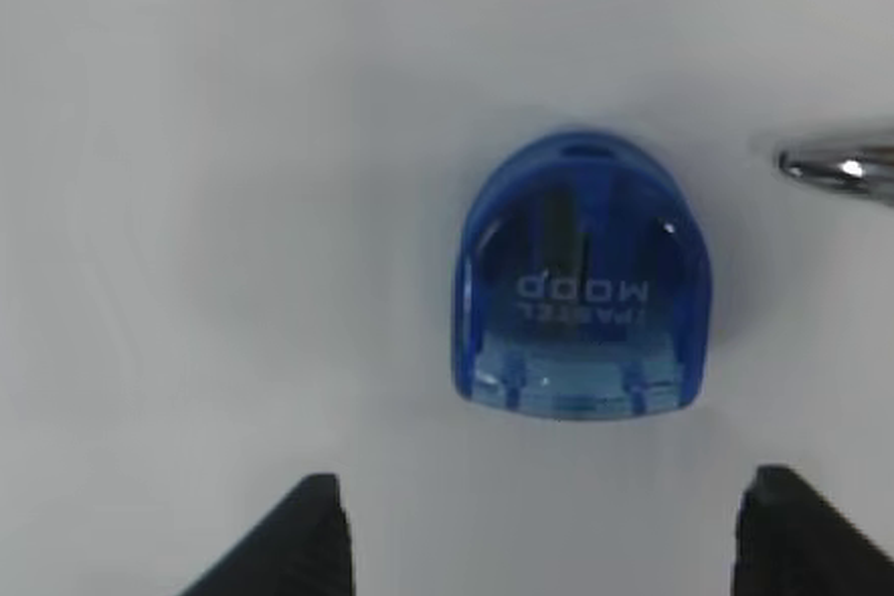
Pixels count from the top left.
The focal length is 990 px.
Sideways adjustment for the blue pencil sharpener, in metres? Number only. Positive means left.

-0.007

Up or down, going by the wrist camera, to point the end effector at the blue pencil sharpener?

up

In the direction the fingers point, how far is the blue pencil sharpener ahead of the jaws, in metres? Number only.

0.022

